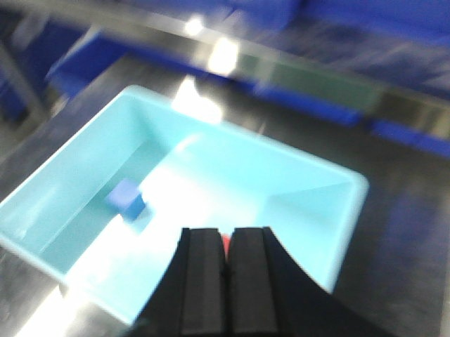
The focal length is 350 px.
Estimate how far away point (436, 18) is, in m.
0.532
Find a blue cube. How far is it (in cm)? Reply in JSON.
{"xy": [124, 198], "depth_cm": 42.7}
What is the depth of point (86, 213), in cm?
45.3
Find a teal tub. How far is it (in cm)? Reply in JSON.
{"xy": [204, 173], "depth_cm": 49.2}
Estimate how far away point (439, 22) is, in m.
0.533
